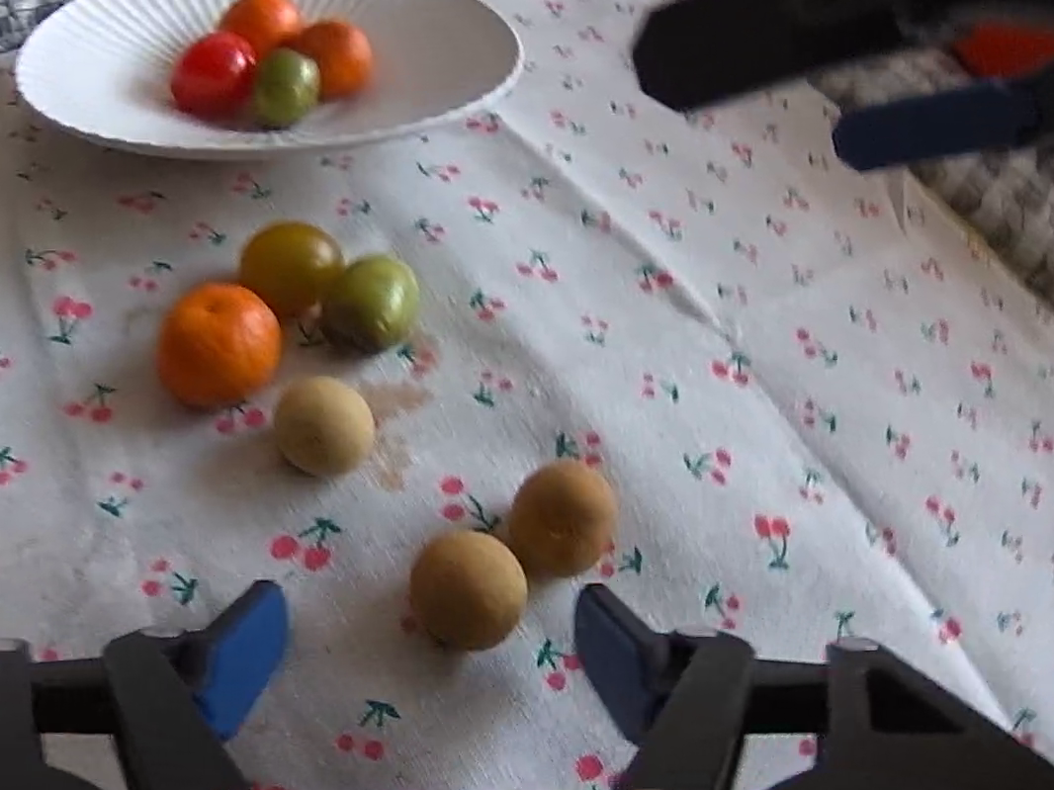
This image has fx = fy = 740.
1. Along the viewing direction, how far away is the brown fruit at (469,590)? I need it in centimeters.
15.1 centimeters.
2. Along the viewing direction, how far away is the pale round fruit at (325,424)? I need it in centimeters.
18.0 centimeters.
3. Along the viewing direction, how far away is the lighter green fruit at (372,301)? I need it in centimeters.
20.9 centimeters.
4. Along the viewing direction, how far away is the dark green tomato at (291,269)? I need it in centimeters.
21.6 centimeters.
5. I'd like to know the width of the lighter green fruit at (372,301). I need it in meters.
0.029 meters.
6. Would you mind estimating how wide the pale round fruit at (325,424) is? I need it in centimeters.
2.7 centimeters.
